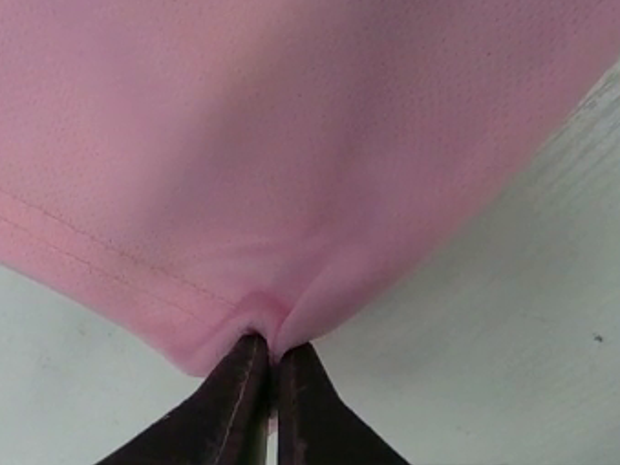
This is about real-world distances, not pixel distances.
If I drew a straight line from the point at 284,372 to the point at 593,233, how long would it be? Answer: about 6.5 centimeters
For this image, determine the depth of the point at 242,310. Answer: about 15.4 centimeters
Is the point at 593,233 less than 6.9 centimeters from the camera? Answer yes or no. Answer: no
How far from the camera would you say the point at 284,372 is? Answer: about 12.0 centimeters
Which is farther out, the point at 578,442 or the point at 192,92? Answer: the point at 578,442
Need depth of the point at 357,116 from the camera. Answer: about 13.0 centimeters
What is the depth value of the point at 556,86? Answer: about 12.3 centimeters
